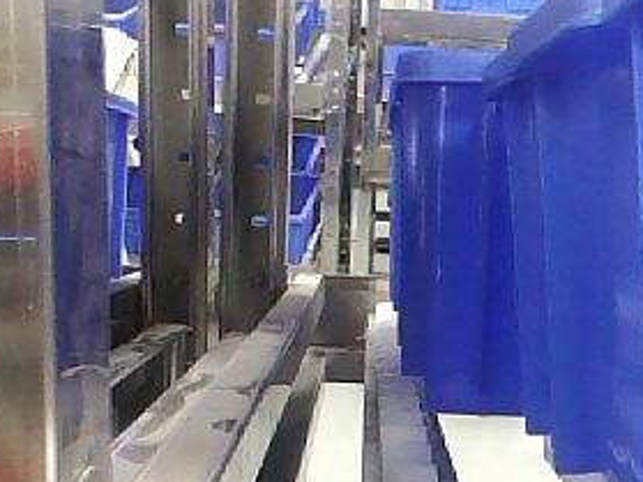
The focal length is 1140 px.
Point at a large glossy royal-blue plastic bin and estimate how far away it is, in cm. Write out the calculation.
Location: (450, 206)
Endpoints: (437, 48), (462, 412)
Span in the image = sqrt((462 - 437)^2 + (412 - 48)^2) = 365 px
Physical span: about 18.9 cm
Distance = focal length * physical span / span in the image = 1140 * 18.9 / 365 = 59.0 cm
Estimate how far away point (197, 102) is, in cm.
85.9
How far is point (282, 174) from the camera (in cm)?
98.8
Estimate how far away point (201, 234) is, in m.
0.866
